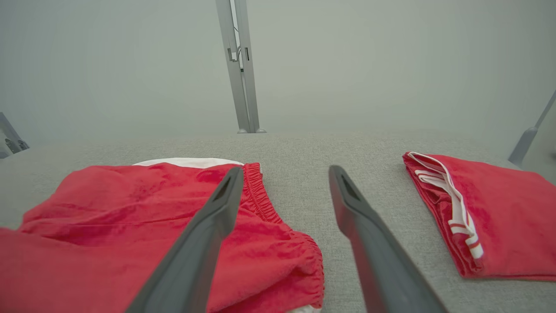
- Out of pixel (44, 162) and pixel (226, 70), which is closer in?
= pixel (44, 162)
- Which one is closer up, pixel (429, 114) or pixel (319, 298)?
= pixel (319, 298)
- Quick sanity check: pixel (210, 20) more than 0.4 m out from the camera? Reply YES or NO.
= YES
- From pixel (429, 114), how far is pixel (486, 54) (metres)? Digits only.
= 0.21
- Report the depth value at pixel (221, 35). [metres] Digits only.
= 0.62
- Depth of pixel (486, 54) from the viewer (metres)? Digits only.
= 0.59
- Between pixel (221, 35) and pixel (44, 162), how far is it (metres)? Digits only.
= 0.51
